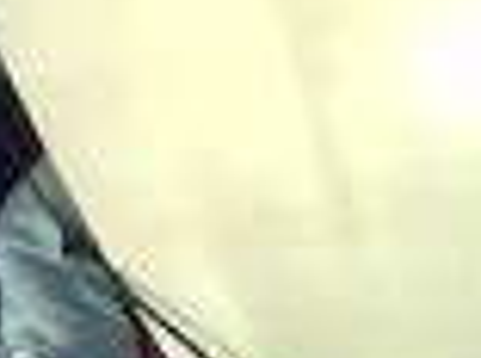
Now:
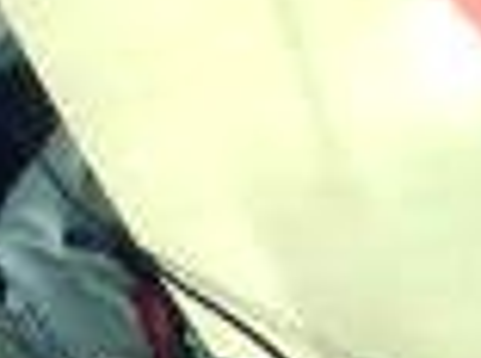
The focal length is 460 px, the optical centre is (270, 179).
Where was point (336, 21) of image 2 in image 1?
[286, 55]
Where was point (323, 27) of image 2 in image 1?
[275, 61]
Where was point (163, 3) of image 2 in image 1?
[127, 26]
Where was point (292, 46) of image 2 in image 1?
[246, 78]
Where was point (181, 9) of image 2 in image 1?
[144, 34]
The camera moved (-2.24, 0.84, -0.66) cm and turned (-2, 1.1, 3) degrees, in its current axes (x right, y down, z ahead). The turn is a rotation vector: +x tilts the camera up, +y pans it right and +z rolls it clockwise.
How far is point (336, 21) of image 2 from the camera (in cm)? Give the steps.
In image 1: (286, 55)
Lens distortion: too large to triangulate
Estimated depth ≈ 15.4 cm
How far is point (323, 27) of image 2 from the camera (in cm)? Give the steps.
In image 1: (275, 61)
Lens distortion: small
Corrected for the turn = (275, 61) rotated by (2, -1.1, -3) degrees = (260, 44)
Shift in x = 260 - 323 = -63 px
Pixels from centre = 260 - 270 = -10 px
Depth = (focal length · move right - pixels from centre · move ahead) / shift = (460 · (-2.24) - (-10) · (-0.66)) / (-63) = (-1030.4 - 6.6) / (-63) = -1037 / (-63) = 16.5 cm
